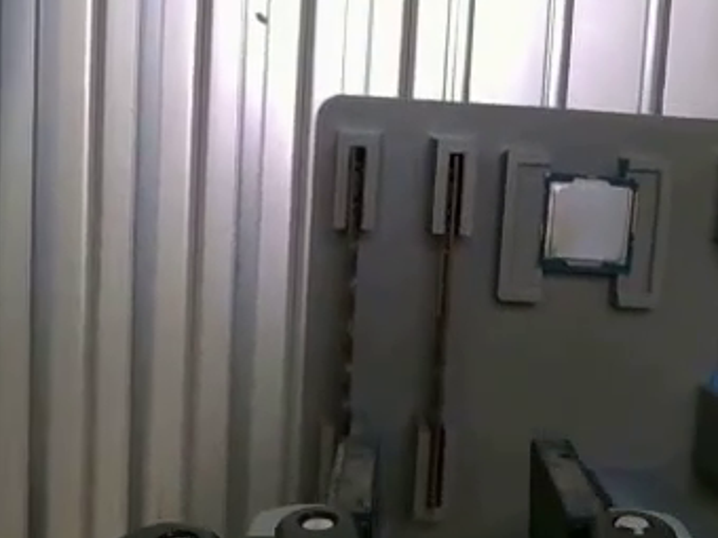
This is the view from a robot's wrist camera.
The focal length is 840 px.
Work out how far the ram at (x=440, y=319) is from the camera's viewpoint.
12.8 in

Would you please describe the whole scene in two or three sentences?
A grey board with raised holders rests against a ribbed, silvery metal surface. The holders carry thin upright computer parts and a square chip with a shiny metal top. Two dark gripper fingers reach in from the bottom edge of the photo.

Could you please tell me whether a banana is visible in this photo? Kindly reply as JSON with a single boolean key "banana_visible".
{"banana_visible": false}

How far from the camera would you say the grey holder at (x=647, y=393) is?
13.1 in

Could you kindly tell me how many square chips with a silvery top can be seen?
Just one.

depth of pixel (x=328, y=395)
13.2 in

